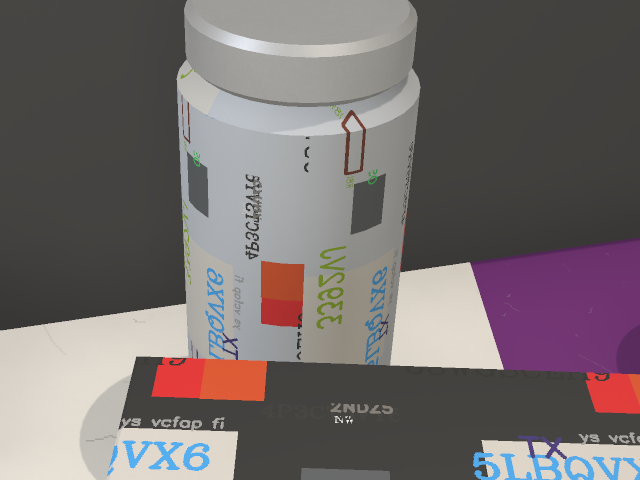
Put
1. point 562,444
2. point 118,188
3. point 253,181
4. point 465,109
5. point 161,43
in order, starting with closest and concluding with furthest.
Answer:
point 562,444
point 253,181
point 161,43
point 118,188
point 465,109

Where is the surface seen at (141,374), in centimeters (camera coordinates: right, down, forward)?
(-3.8, 2.9, 21.1)

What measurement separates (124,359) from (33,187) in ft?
0.210

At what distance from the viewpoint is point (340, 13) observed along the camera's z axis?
0.759ft

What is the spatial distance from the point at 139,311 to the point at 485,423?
0.578 ft

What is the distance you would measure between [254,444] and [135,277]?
0.157 m

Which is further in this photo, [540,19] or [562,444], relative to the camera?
[540,19]

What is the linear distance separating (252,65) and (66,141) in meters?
0.109

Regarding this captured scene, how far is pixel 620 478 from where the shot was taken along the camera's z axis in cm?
19.2

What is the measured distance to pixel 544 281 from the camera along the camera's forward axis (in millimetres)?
377

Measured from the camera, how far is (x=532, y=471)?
193 mm

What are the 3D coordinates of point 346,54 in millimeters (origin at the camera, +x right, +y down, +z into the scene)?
(6, -41, 216)

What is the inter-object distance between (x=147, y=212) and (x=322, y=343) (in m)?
0.098

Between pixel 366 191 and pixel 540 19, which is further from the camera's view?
pixel 540 19

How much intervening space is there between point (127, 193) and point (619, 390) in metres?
0.174

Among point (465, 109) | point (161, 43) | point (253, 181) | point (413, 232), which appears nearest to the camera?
point (253, 181)

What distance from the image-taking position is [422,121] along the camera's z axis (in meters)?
0.340

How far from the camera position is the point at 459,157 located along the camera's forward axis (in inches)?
13.91

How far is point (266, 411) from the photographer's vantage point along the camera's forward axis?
0.668 feet

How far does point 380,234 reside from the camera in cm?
24.9

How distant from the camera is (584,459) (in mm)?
196

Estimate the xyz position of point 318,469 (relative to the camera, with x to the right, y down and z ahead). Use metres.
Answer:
(0.000, 0.045, 0.191)

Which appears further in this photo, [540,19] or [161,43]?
[540,19]
